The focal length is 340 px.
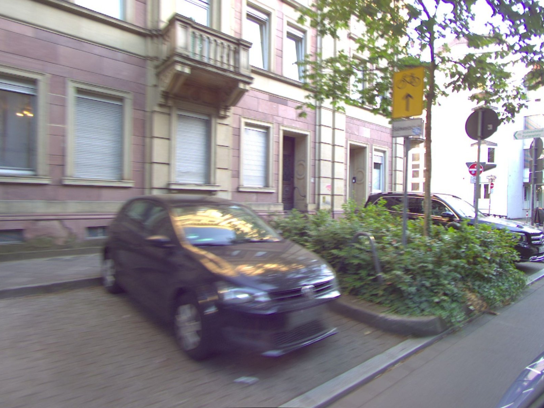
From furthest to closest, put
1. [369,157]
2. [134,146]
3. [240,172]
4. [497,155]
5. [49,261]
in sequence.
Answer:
[497,155]
[369,157]
[240,172]
[134,146]
[49,261]

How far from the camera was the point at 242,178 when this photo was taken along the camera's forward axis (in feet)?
33.0

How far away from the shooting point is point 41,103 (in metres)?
6.72

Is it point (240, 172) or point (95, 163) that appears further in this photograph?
point (240, 172)

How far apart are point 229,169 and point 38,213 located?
468 centimetres

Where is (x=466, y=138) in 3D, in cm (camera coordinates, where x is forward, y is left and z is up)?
(2827, -1614, 523)

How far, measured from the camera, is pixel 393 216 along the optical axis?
22.1 ft

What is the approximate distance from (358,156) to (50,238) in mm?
11775

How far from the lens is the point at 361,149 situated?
47.9 ft

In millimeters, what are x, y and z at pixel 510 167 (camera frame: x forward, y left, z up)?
(27549, -19231, 2842)

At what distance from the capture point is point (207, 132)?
9231mm

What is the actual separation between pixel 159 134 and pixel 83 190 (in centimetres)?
215

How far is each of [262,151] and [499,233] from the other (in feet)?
21.8

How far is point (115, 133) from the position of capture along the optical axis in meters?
7.83

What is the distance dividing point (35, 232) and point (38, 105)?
246cm

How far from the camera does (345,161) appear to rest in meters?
13.4

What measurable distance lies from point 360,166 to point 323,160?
122 inches

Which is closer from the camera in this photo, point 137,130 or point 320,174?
point 137,130

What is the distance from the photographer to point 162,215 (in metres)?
3.91

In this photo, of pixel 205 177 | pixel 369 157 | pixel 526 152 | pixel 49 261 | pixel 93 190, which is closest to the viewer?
pixel 49 261

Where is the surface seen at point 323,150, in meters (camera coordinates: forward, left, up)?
(12.23, -1.84, 1.87)

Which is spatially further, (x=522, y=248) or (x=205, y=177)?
(x=205, y=177)

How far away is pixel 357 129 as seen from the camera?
45.5ft
